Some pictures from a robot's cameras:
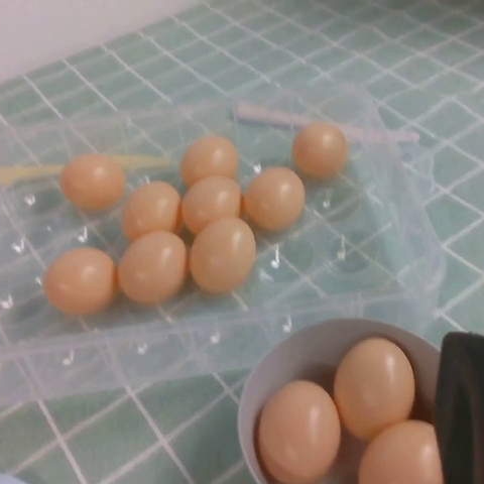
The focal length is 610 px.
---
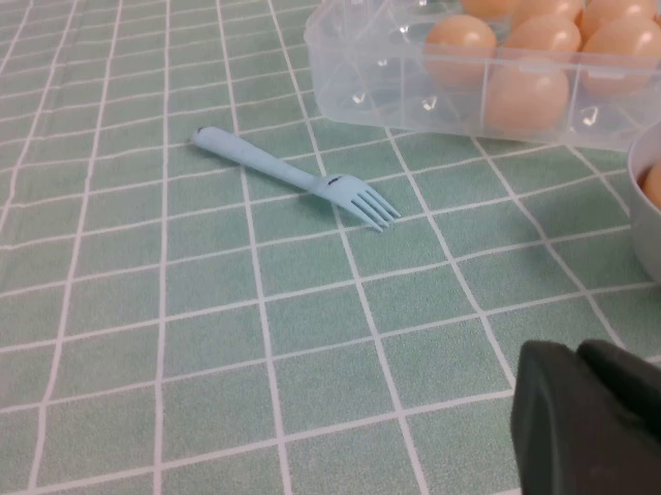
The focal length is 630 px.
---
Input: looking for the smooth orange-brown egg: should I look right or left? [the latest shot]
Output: right
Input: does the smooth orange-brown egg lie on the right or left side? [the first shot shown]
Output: left
